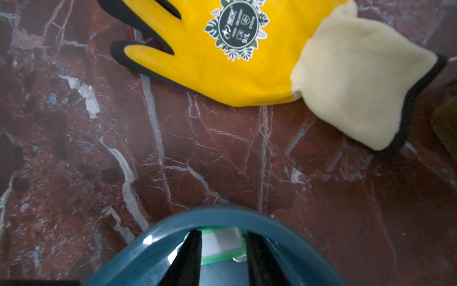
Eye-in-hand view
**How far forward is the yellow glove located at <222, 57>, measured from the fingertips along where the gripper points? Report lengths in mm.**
approximately 64 millimeters

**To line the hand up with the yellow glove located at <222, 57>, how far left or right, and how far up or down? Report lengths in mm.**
left: 2 millimeters, up: 88 millimeters

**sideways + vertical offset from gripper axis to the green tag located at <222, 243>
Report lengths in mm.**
left: 1 millimeter, down: 23 millimeters

